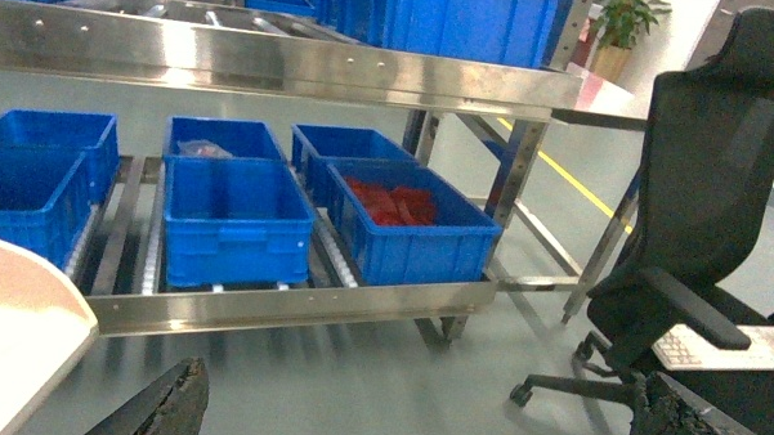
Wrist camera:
- Tell the distance of the fingers tips to the tray at x=1, y=328.
- The tray at x=1, y=328 lies roughly 8.5 in from the fingertips.
